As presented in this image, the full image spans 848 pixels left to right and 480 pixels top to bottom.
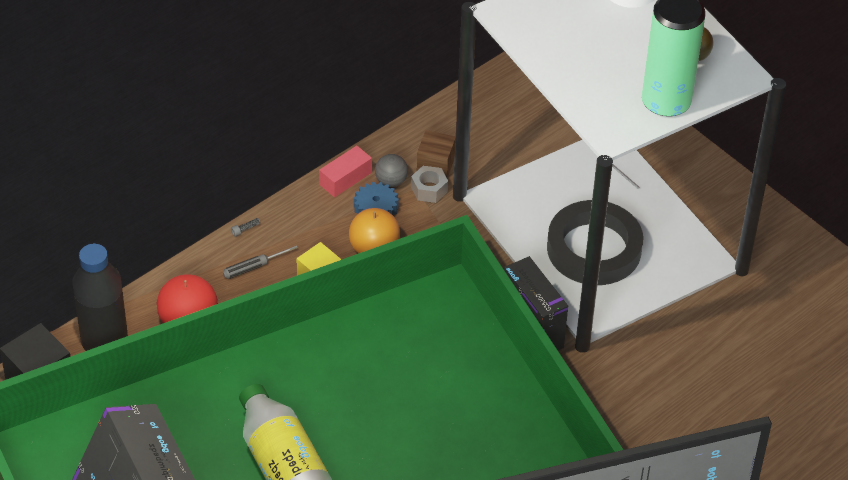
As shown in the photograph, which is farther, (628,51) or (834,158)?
(834,158)

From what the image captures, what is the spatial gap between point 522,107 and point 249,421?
0.61 meters

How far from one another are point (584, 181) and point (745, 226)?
234 millimetres

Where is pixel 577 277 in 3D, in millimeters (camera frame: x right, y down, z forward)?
(177, 43, 2667)

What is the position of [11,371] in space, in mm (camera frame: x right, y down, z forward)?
(-453, 144, 2536)

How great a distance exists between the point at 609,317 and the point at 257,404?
429mm

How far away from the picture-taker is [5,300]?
345.2cm

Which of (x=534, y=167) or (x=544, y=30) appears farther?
(x=534, y=167)

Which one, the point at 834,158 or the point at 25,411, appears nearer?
the point at 25,411

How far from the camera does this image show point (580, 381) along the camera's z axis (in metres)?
2.59

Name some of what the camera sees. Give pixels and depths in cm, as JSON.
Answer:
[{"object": "bottle", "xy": [98, 299], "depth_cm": 251.4}, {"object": "can", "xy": [673, 56], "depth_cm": 235.4}]

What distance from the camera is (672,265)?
2693 millimetres

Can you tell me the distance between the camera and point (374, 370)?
8.485 feet

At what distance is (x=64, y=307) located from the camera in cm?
344.5

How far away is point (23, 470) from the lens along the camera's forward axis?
8.161ft

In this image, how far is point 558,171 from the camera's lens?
2.79 metres

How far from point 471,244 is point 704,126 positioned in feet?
3.83

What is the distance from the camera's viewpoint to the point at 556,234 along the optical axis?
8.821 ft
